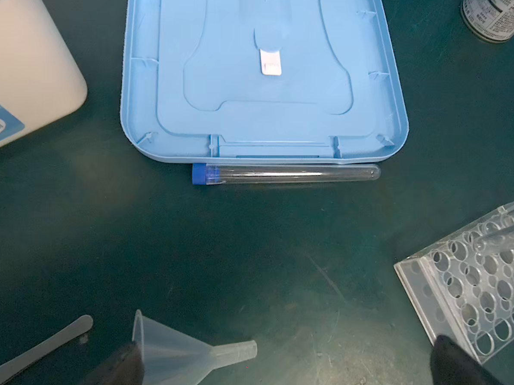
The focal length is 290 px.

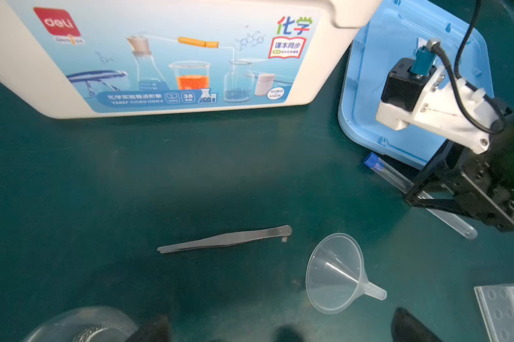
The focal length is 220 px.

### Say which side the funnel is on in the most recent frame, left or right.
right

